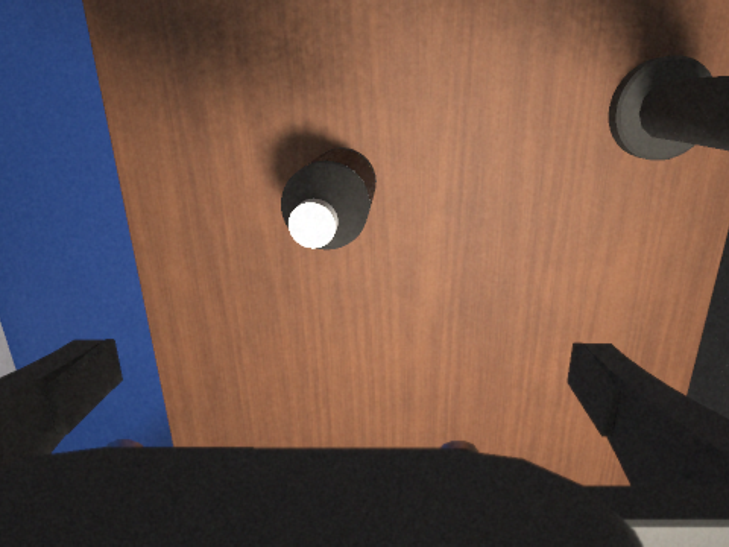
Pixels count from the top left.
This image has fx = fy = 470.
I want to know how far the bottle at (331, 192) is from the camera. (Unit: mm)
326 mm
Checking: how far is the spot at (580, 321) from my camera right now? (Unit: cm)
50.0 cm
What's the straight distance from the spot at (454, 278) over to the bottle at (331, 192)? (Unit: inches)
8.4 in
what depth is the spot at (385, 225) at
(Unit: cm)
48.0 cm
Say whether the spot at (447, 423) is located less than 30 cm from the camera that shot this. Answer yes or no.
no
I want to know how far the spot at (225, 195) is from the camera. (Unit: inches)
19.0 in
